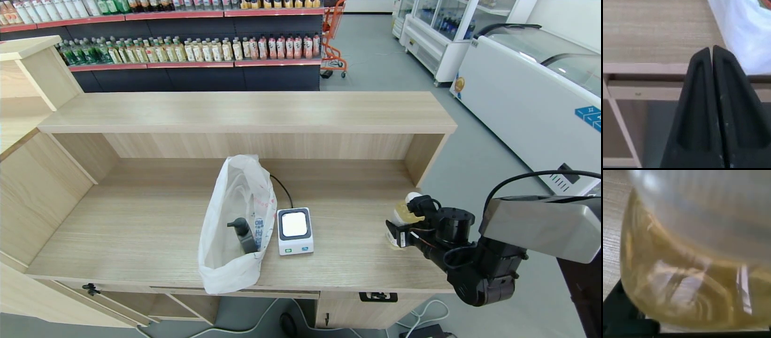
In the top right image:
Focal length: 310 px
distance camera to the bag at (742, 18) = 41.1 centimetres
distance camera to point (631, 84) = 59.9 centimetres
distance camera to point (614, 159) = 107.2 centimetres
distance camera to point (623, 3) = 56.5 centimetres
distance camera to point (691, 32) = 53.7 centimetres
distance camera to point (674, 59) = 50.7 centimetres
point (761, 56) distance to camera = 44.8 centimetres
